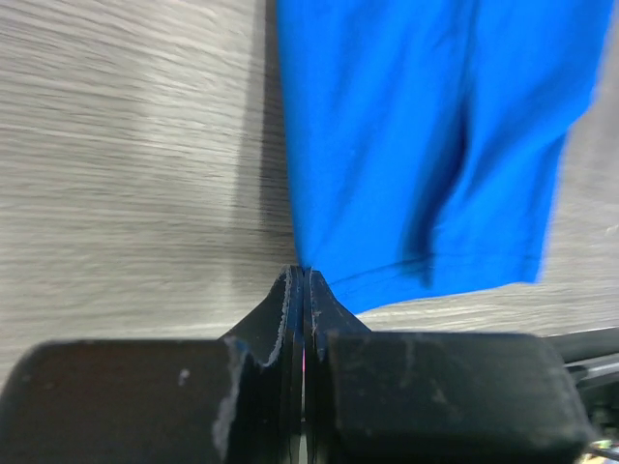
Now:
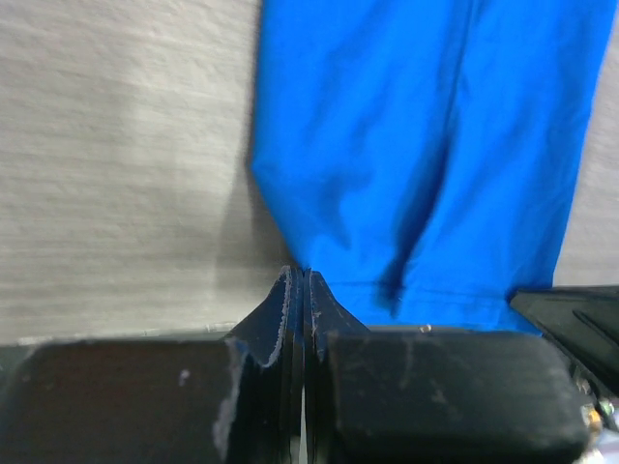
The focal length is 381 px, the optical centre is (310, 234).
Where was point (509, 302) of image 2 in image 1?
hidden
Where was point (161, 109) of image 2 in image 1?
[99, 164]
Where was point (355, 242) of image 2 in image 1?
hidden
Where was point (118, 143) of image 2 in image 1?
[52, 201]
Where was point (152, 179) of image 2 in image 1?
[91, 236]
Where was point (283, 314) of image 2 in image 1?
on the gripper
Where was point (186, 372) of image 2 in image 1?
on the gripper
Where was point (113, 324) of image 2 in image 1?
hidden
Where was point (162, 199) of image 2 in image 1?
[103, 256]
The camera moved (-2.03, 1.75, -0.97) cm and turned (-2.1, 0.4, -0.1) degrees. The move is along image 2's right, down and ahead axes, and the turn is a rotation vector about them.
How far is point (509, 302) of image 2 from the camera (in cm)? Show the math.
In image 1: hidden, so can't triangulate
Depth by eye ≈ 24.8 cm
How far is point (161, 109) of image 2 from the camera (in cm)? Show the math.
In image 1: (99, 164)
Lens distortion: small
Without the rotation = (99, 164) rotated by (2.1, -0.4, 0.1) degrees = (94, 149)
Disparity in x = 94 - 161 = -67 px
Pixels from centre = 94 - 310 = -216 px
Depth = (focal length · move right - pixels from centre · move ahead) / disparity = (381 · (-2.03) - (-216) · (-0.97)) / (-67) = (-773.43 - 209.52) / (-67) = -982.95 / (-67) = 14.7 cm
